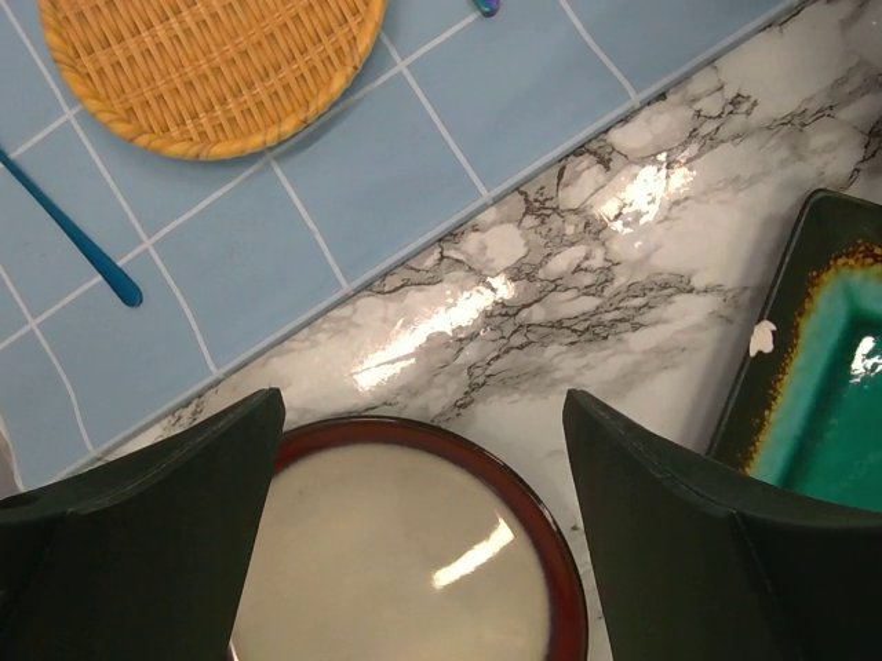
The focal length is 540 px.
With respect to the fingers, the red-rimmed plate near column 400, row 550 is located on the left.
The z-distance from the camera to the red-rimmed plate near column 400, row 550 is 27 centimetres.
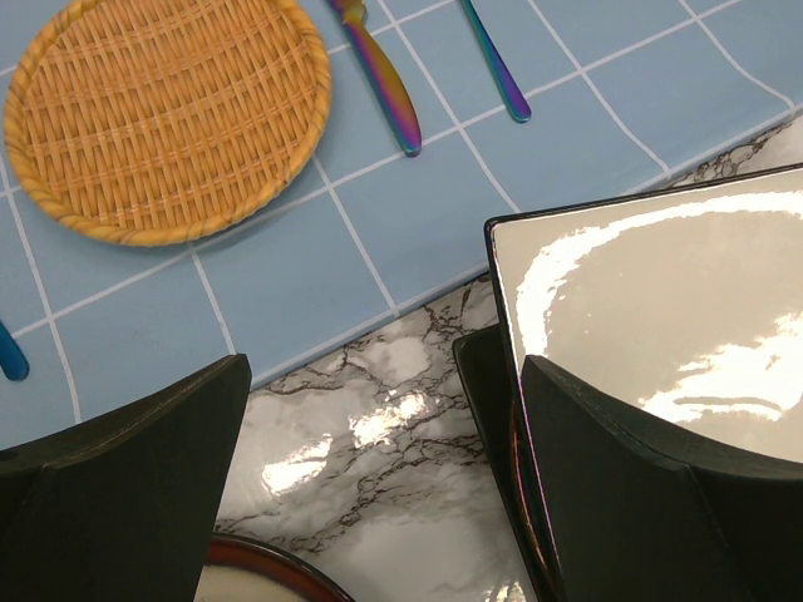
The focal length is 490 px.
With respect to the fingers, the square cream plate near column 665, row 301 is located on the right.
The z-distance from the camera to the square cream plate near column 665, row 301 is 20 centimetres.
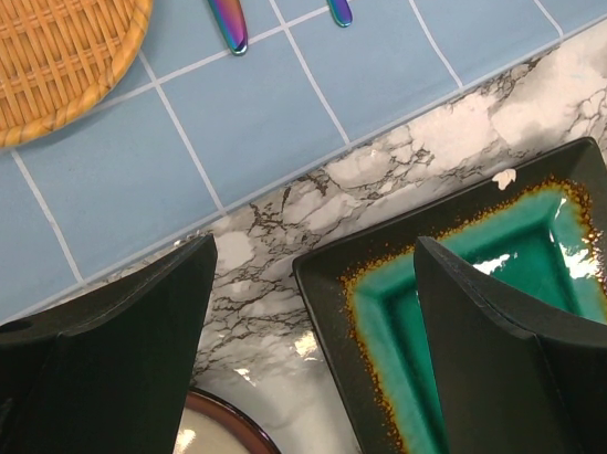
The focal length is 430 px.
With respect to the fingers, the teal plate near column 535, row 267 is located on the right.
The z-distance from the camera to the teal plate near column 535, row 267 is 28 centimetres.
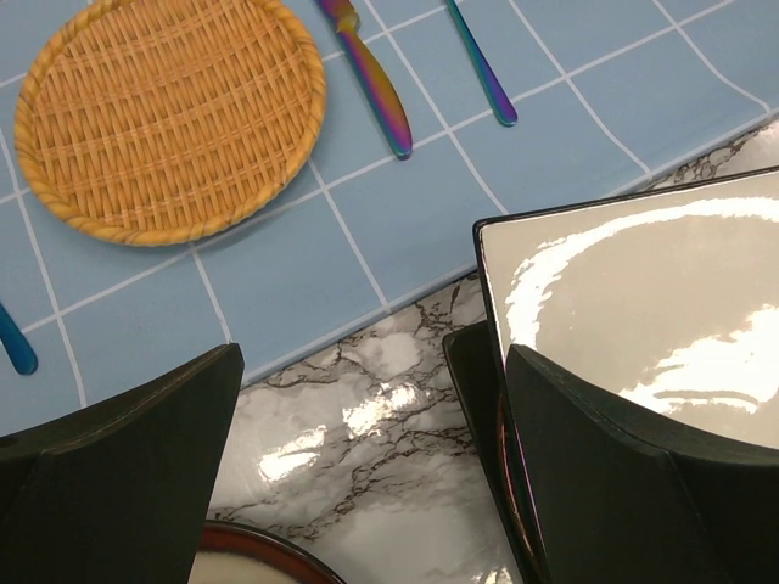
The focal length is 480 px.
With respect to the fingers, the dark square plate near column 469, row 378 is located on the right.
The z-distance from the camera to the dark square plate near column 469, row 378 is 23 centimetres.
